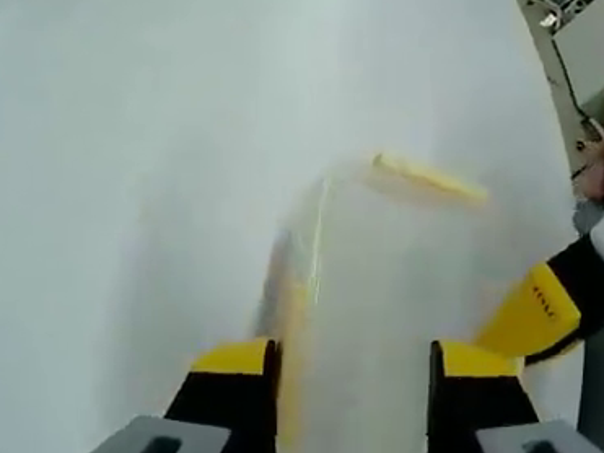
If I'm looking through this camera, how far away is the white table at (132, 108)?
0.19 m from the camera.

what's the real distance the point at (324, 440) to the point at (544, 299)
That's roughly 0.15 m.

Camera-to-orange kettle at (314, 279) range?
I'd need a view that shows the orange kettle, and this one doesn't.

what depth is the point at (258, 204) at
0.20 m.

